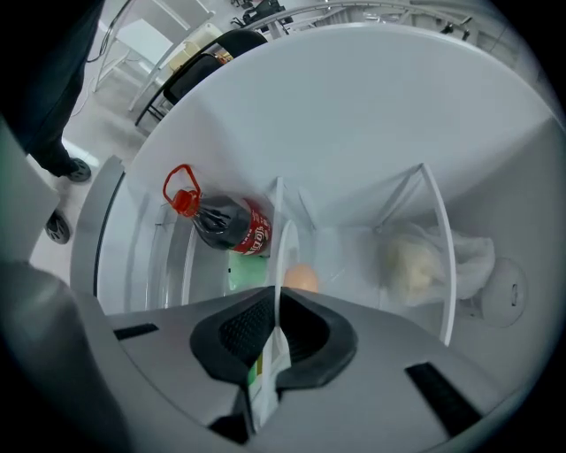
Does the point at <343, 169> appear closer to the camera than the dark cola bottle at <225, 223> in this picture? Yes
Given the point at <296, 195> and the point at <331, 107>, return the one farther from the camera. The point at <296, 195>
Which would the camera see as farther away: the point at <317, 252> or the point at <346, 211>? The point at <317, 252>
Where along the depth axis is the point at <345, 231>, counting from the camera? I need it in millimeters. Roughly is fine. Roughly 386 mm
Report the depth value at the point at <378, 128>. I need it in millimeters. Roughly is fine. Roughly 97 mm
